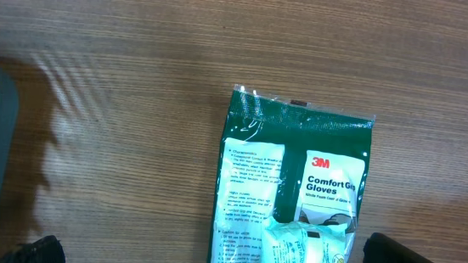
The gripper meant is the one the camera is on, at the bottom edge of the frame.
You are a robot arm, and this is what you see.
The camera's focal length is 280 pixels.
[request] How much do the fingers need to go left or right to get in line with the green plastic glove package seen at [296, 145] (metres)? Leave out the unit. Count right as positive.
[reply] 0.065
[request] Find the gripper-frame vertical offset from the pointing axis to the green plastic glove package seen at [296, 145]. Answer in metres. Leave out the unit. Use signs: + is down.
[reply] 0.025
